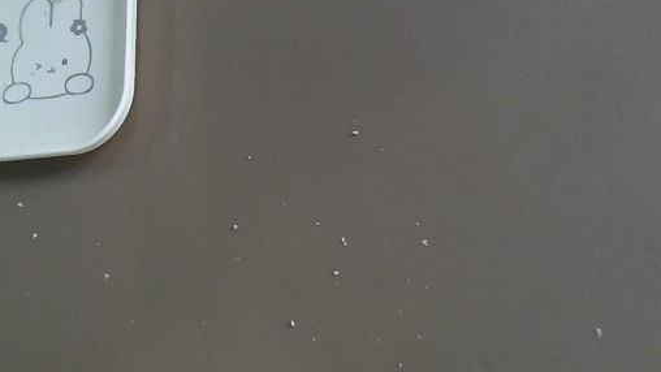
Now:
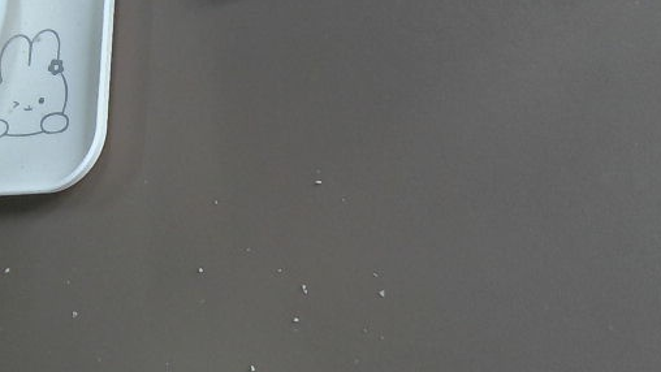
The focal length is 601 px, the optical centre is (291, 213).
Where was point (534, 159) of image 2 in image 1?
[579, 101]
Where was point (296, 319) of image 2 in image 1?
[336, 272]
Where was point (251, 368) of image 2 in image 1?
[291, 324]
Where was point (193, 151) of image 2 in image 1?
[223, 107]
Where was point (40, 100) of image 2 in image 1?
[64, 62]
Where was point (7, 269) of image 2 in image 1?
[34, 235]
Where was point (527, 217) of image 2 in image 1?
[574, 160]
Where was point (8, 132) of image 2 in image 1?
[31, 95]
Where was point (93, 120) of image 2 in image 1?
[119, 79]
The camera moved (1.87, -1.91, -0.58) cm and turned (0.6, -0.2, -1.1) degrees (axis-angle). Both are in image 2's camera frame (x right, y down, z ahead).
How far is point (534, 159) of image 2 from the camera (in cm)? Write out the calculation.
In image 1: (579, 101)
Lens distortion: small
Without the rotation = (579, 101) rotated by (-0.6, 0.2, 1.1) degrees = (583, 113)
Parallax in x = 583 - 534 = 49 px
Pixels from centre = 583 - 291 = 292 px
Depth = (focal length × move right - pixels from centre × move ahead) / parallax = (601 × 1.87 - 292 × (-0.58)) / 49 = (1123.87 - (-169.36)) / 49 = 1293.23 / 49 = 26.4 cm
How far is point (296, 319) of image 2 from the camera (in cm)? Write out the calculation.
In image 1: (336, 272)
Lens distortion: small
Without the rotation = (336, 272) rotated by (-0.6, 0.2, 1.1) degrees = (337, 279)
Parallax in x = 337 - 296 = 41 px
Pixels from centre = 337 - 291 = 46 px
Depth = (focal length × move right - pixels from centre × move ahead) / parallax = (601 × 1.87 - 46 × (-0.58)) / 41 = (1123.87 - (-26.68)) / 41 = 1150.55 / 41 = 28.1 cm
